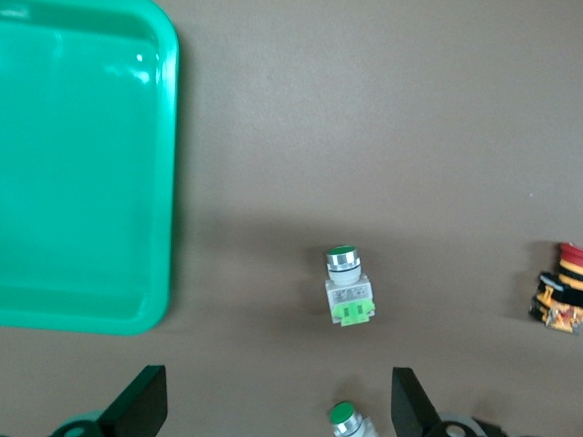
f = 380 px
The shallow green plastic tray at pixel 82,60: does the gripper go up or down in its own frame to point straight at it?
up

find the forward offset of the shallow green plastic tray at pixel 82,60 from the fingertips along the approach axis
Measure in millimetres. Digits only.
157

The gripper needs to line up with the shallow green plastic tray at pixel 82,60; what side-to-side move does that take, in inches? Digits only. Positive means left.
7

